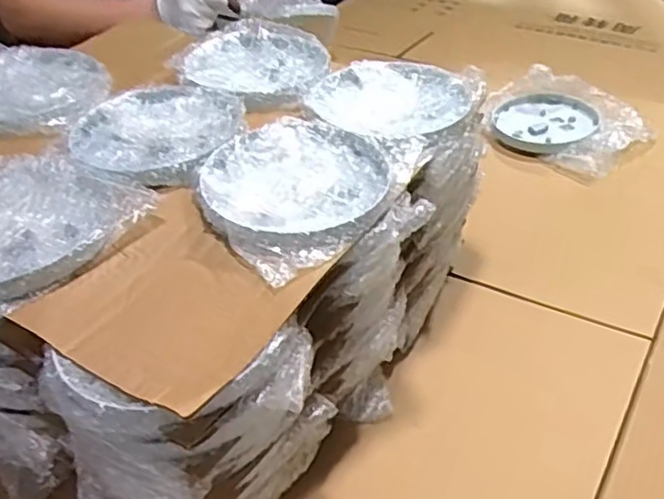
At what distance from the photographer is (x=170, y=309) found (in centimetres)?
39.0

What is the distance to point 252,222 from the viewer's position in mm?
421

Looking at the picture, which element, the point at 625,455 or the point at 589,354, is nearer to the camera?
the point at 625,455

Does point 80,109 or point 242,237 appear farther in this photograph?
point 80,109

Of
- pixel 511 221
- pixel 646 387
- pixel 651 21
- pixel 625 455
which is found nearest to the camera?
pixel 625 455

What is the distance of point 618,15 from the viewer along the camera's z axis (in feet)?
3.770

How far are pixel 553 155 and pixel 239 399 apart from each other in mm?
581

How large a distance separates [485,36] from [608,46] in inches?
8.03

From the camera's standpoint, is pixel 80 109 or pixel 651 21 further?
pixel 651 21

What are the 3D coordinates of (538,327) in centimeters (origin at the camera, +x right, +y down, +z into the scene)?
(19.5, 7.3, 60.0)

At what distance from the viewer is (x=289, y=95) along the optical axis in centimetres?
55.5

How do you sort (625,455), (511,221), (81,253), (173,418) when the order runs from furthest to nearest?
1. (511,221)
2. (625,455)
3. (81,253)
4. (173,418)

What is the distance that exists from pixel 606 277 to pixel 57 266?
515 millimetres

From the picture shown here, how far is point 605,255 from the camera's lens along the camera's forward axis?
0.666 metres

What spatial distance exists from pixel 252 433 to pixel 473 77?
0.363 metres

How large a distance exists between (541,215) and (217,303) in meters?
0.453

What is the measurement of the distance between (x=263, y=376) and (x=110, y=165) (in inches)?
8.56

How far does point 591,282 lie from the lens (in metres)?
0.645

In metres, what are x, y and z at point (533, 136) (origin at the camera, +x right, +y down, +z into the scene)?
(0.264, -0.148, 0.833)

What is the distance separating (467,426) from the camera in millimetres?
522

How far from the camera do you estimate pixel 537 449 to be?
1.631ft

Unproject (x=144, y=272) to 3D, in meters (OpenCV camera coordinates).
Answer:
(-0.123, 0.015, 0.419)

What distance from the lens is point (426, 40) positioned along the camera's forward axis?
1.099m
